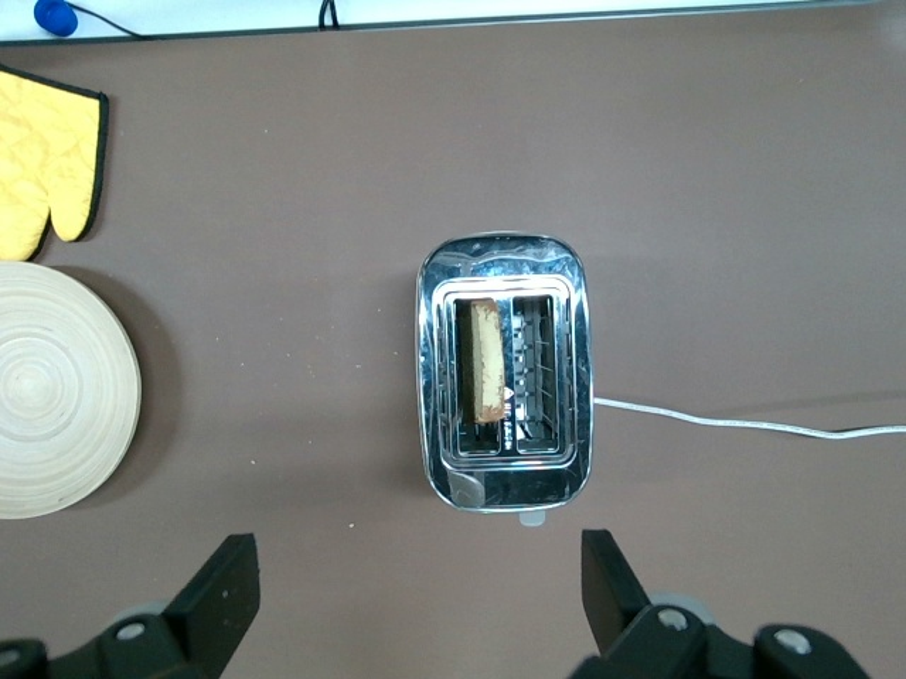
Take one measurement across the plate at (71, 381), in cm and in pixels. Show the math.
Real span ≈ 27.4 cm
Opposite edges: (70, 277), (70, 504)
Span in pixels = 504 − 277 = 227 px
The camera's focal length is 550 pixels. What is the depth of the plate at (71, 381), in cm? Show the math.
Depth = focal length × real span ÷ span in pixels = 550 × 27.4 ÷ 227 = 66.4 cm
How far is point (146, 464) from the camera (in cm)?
66.6
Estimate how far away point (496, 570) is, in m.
0.66
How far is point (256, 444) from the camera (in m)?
0.66
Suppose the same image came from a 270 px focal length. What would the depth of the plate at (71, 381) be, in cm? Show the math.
Depth = focal length × real span ÷ span in pixels = 270 × 27.4 ÷ 227 = 32.6 cm
